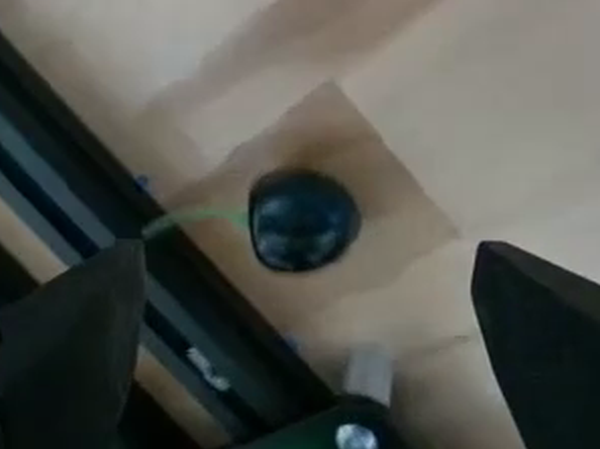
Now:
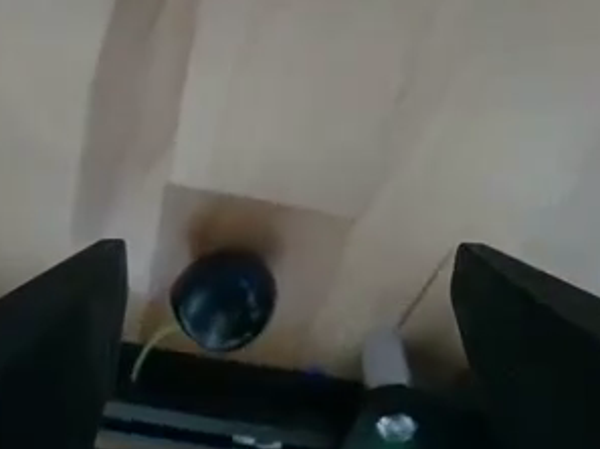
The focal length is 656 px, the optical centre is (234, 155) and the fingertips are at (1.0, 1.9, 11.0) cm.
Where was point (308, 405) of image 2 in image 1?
[272, 370]
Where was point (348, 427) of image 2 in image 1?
[301, 416]
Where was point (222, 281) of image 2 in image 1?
[310, 204]
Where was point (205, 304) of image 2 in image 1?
[282, 212]
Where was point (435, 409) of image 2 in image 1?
[390, 445]
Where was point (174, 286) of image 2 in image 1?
[262, 177]
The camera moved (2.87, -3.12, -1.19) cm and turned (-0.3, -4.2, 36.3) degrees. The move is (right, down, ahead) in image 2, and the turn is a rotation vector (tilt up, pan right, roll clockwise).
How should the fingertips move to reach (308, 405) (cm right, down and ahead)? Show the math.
In image 1: (272, 370)
Lens distortion: small
Without the rotation = (272, 370) rotated by (0.3, 4.2, -36.3) degrees = (438, 290)
Shift in x = 438 - 308 = 130 px
Pixels from centre = 438 - 234 = 204 px
Depth = (focal length * move right - pixels from centre * move ahead) / shift = (656 * 2.87 - 204 * (-1.19)) / 130 = (1882.72 - (-242.76)) / 130 = 2125.48 / 130 = 16.3 cm
Right of the camera = (x - centre x) * depth / focal length = (308 - 234) * 16.3 / 656 = 1.8 cm
Down from the camera = (y - centre y) * depth / focal length = (405 - 155) * 16.3 / 656 = 6.2 cm
From the fingertips = (right, down, depth) - fingertips = (1.8, 6.2, 16.3) - (1.0, 1.9, 11.0) = (0.8, 4.3, 5.3) cm
Is that point where the fingertips would close? no
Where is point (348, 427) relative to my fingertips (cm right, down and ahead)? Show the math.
In image 1: (301, 416)
Lens distortion: small
Without the rotation = (301, 416) rotated by (0.3, 4.2, -36.3) degrees = (490, 310)
Shift in x = 490 - 348 = 142 px
Pixels from centre = 490 - 234 = 256 px
Depth = (focal length * move right - pixels from centre * move ahead) / shift = (656 * 2.87 - 256 * (-1.19)) / 142 = (1882.72 - (-304.64)) / 142 = 2187.36 / 142 = 15.4 cm
Right of the camera = (x - centre x) * depth / focal length = (348 - 234) * 15.4 / 656 = 2.7 cm
Down from the camera = (y - centre y) * depth / focal length = (427 - 155) * 15.4 / 656 = 6.4 cm
From the fingertips = (right, down, depth) - fingertips = (2.7, 6.4, 15.4) - (1.0, 1.9, 11.0) = (1.7, 4.5, 4.4) cm
Is that point where the fingertips would close? no
